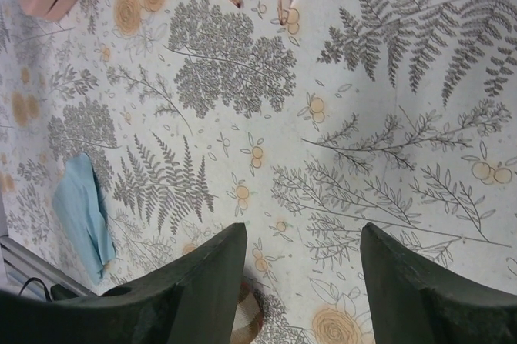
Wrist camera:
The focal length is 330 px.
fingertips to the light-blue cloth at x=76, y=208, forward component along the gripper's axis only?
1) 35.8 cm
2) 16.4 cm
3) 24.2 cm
2) 16.4 cm

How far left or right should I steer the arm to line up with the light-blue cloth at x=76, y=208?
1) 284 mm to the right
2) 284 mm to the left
2) 284 mm to the left

